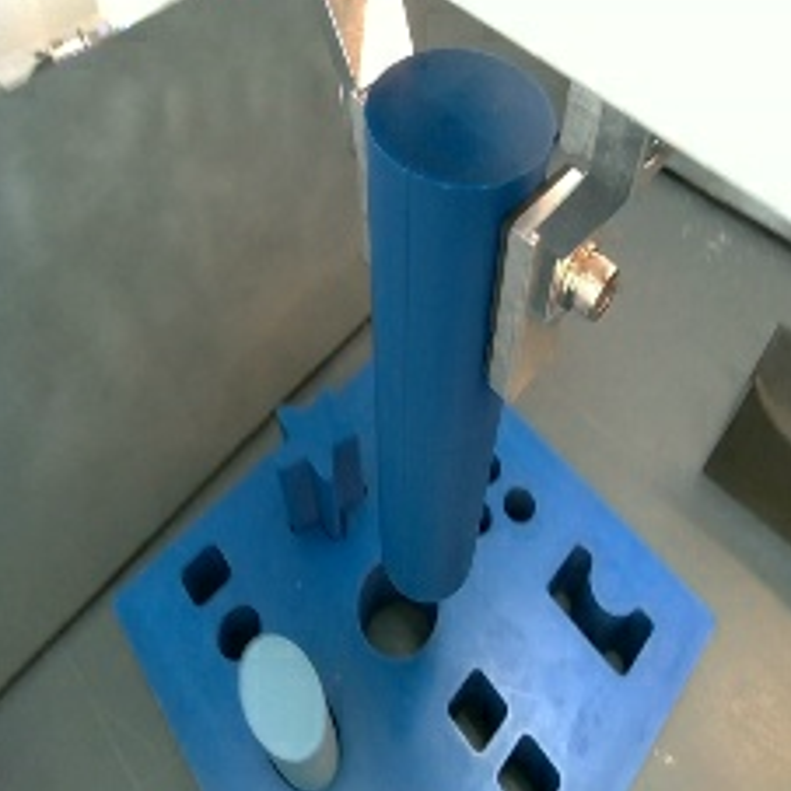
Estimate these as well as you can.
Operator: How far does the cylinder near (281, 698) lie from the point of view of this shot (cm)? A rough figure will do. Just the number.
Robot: 22
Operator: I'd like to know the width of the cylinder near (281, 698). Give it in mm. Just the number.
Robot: 30
